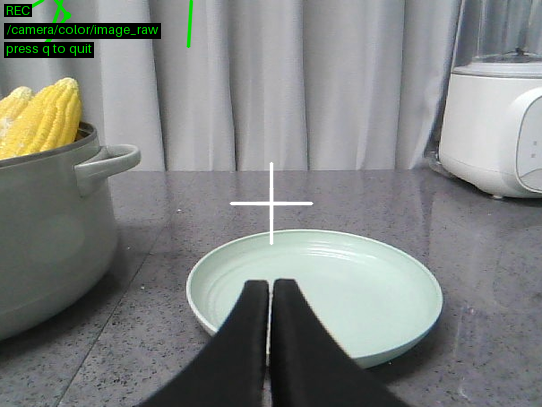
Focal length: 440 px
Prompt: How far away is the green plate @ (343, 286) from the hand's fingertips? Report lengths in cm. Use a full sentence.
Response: Distance from the claw tips to the green plate @ (343, 286) is estimated at 28 cm.

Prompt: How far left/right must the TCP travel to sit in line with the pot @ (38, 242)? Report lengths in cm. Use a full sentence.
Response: To be in line with the pot @ (38, 242), the fingertips should slide 16 cm left.

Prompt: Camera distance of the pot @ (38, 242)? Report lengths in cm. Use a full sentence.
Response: Looking through the camera, the pot @ (38, 242) is about 31 cm away.

